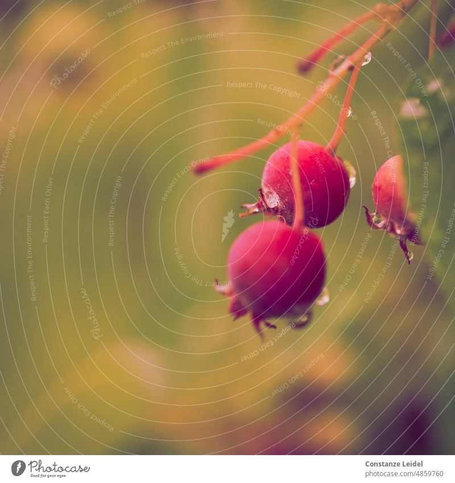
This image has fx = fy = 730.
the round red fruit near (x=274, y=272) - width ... 0.9cm
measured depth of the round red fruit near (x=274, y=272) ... 6.3cm
